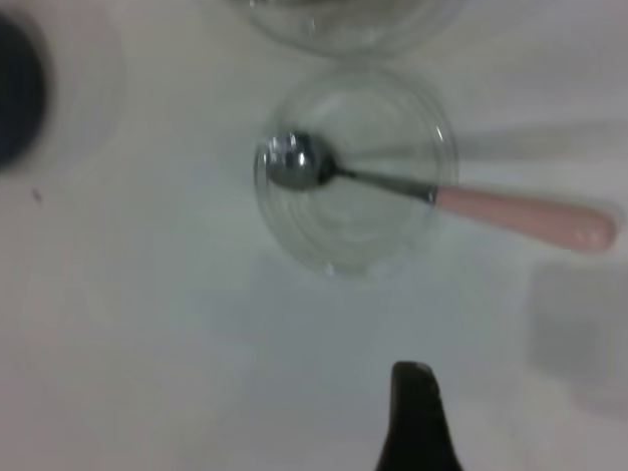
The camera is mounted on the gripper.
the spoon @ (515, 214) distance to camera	20.6 centimetres
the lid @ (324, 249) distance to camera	27.8 centimetres
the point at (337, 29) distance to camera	26.9 centimetres
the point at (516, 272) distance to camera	24.2 centimetres
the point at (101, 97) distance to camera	32.8 centimetres
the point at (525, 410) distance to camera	24.3 centimetres
